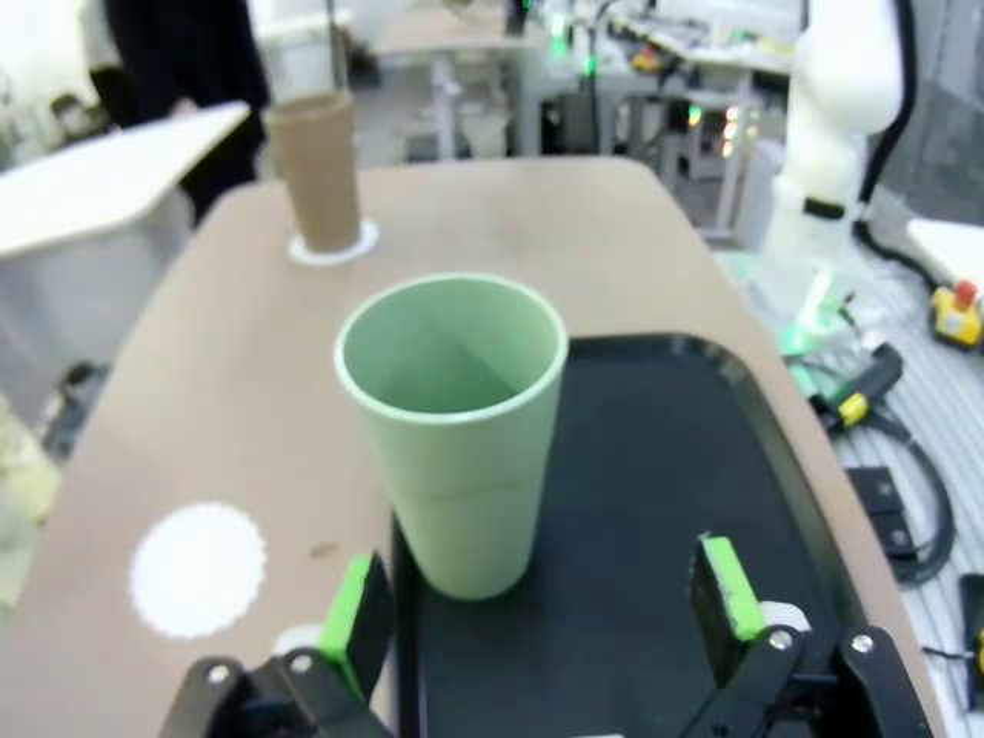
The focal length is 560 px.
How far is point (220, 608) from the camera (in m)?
0.284
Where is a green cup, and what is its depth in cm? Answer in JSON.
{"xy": [455, 431], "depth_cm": 18.0}
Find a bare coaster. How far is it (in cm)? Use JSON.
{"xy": [197, 569], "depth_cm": 30.2}
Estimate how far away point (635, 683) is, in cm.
25.0
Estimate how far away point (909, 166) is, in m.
2.605
